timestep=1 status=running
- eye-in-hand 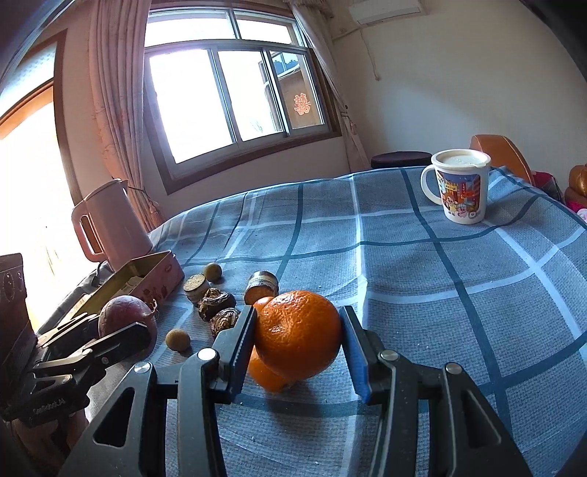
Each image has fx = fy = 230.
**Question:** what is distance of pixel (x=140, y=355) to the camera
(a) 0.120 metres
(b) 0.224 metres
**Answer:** (a) 0.120 metres

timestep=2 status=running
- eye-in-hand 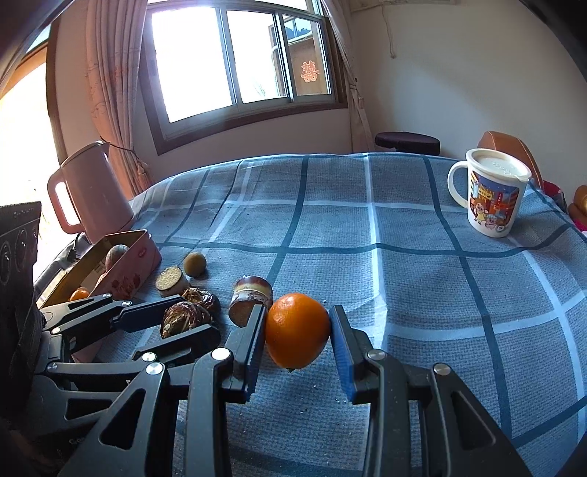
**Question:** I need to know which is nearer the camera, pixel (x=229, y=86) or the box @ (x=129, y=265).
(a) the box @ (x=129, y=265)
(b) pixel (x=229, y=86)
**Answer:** (a) the box @ (x=129, y=265)

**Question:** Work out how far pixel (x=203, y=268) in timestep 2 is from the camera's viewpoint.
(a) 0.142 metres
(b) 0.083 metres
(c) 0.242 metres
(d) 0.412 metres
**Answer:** (c) 0.242 metres

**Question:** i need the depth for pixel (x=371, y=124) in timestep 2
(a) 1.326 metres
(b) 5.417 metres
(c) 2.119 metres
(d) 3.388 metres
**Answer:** (c) 2.119 metres

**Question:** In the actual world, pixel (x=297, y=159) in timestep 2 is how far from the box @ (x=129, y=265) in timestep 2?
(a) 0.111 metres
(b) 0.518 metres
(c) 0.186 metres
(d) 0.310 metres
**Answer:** (d) 0.310 metres

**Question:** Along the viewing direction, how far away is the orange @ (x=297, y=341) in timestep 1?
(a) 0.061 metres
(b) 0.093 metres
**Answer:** (b) 0.093 metres

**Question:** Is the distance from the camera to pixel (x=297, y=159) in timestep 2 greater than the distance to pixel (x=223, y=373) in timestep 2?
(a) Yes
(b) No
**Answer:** (a) Yes

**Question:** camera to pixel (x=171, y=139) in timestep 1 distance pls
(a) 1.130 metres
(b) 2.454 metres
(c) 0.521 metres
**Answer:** (a) 1.130 metres

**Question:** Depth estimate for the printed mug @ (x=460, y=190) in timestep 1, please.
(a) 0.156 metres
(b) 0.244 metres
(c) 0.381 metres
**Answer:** (b) 0.244 metres

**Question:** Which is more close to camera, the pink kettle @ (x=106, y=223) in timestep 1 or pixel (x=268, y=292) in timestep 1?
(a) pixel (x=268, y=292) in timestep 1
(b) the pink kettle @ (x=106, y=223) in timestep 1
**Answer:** (a) pixel (x=268, y=292) in timestep 1

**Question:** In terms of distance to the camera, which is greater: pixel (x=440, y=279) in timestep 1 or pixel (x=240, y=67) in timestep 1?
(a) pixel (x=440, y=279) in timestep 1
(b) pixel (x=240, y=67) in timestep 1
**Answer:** (b) pixel (x=240, y=67) in timestep 1

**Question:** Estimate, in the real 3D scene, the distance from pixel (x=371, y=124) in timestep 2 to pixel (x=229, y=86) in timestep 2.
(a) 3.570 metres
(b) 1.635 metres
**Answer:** (b) 1.635 metres

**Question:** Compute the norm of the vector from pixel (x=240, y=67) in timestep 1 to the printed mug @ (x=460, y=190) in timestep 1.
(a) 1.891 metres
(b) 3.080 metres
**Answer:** (a) 1.891 metres

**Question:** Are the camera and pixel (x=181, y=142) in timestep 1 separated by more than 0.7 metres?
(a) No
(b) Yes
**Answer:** (b) Yes

